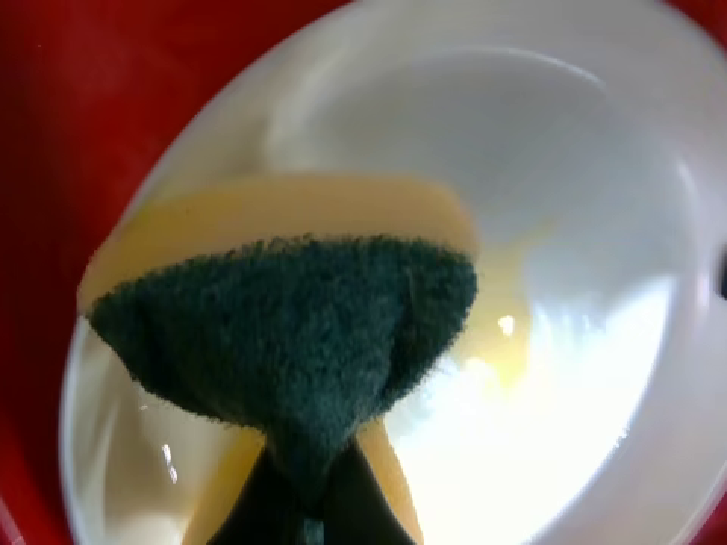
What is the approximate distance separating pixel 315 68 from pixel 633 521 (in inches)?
7.43

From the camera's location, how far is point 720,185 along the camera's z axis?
0.16m

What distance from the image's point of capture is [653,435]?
17.6 cm

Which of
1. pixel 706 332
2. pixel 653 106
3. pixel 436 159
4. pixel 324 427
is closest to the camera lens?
pixel 324 427

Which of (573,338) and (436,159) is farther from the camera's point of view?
(573,338)

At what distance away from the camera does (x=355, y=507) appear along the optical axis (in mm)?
62

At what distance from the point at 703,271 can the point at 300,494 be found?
15.0cm

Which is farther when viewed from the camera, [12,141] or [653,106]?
[653,106]

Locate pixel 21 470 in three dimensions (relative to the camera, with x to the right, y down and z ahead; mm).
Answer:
(-74, 43, 99)

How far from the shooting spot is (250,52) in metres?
0.10

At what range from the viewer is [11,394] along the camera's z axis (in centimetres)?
9.5

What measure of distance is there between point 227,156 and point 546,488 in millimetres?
144

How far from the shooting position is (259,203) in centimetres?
9.6

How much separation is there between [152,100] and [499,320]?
0.333 ft

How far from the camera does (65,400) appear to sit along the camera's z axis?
0.10 metres

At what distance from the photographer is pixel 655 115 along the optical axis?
14.0cm

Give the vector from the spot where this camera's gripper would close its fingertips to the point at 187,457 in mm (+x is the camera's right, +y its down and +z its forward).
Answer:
(-29, 8, 12)

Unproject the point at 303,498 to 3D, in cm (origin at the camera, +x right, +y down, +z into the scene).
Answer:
(-0.9, 3.4, 7.2)

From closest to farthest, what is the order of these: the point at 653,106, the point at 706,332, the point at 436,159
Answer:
1. the point at 436,159
2. the point at 653,106
3. the point at 706,332

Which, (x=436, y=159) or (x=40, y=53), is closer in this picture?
(x=40, y=53)

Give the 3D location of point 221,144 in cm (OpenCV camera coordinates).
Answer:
(-2.9, -2.6, 9.7)

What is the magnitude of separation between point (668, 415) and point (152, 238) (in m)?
0.18

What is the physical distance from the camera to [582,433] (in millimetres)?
164

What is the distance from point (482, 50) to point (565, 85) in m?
0.03

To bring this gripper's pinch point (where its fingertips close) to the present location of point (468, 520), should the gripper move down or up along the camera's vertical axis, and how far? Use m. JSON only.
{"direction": "down", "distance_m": 0.043}

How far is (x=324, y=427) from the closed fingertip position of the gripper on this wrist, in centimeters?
2.1

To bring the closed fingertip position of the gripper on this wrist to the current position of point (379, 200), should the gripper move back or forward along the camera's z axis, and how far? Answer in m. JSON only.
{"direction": "forward", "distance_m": 0.019}
